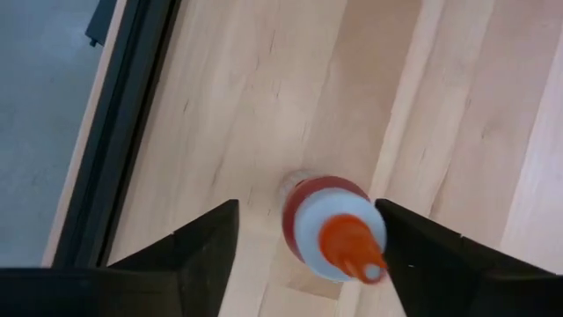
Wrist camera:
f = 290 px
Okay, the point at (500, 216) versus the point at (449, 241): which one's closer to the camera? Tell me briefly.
the point at (449, 241)
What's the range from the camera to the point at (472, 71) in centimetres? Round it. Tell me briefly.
Somewhere near 19 cm.
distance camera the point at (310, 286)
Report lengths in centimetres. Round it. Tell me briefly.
Looks like 18 cm.
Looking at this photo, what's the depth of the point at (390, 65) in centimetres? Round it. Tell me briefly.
Looks like 18 cm.
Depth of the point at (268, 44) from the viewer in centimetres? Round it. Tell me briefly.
About 18 cm.
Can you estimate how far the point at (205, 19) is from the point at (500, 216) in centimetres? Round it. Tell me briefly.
roughly 23 cm
